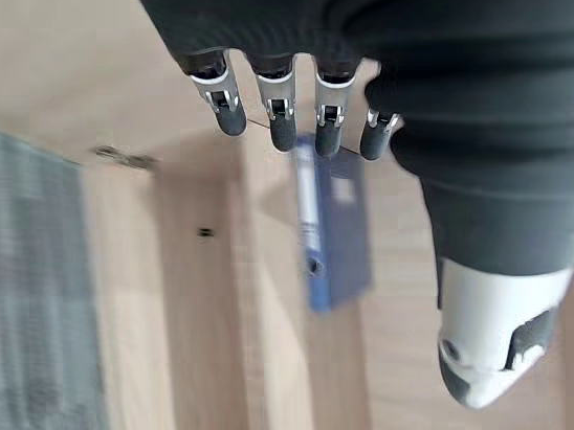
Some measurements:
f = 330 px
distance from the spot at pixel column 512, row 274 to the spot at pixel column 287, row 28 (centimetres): 6.2
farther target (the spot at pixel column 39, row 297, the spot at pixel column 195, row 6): spot at pixel column 39, row 297
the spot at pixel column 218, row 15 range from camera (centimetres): 7.0
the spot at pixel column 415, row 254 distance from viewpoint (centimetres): 58.8
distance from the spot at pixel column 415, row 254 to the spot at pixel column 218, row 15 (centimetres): 58.6
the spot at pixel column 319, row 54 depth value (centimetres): 7.5
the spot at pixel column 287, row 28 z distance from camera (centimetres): 6.7
